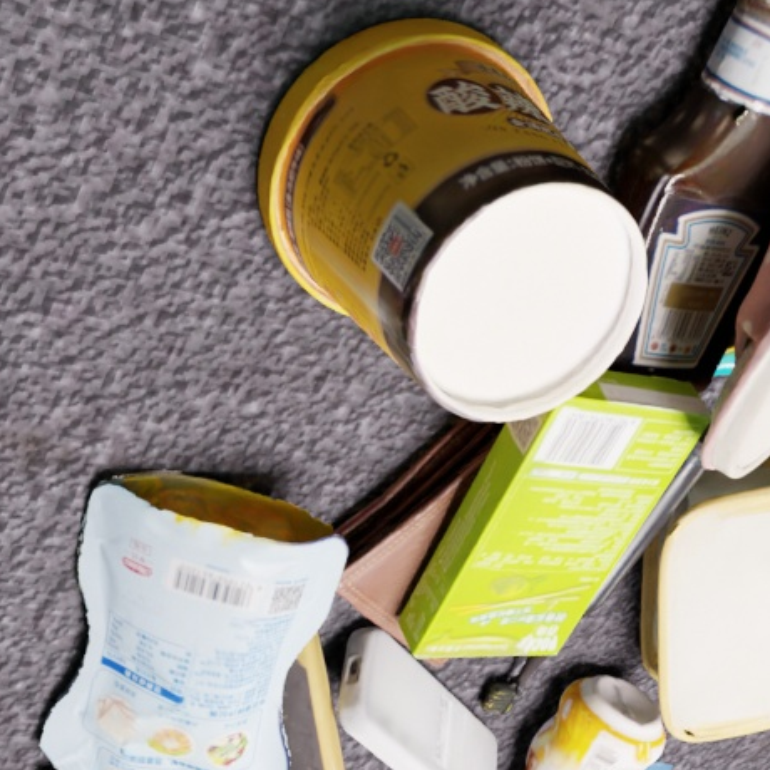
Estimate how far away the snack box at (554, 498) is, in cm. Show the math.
Edge pixels: (635, 373), (451, 658)
Actual size: about 15.2 cm
Size in pixels = sqrt((635 - 451)^2 + (658 - 373)^2) = 339 px
Focal length: about 1540 px
Depth = focal length * actual size / size in pixels = 1540 * 15.2 / 339 = 69.1 cm
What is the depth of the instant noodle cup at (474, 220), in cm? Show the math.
Edge pixels: (301, 72), (604, 372)
Actual size: about 15.6 cm
Size in pixels = sqrt((604 - 301)^2 + (372 - 72)^2) = 426 px
Depth = focal length * actual size / size in pixels = 1540 * 15.6 / 426 = 56.4 cm
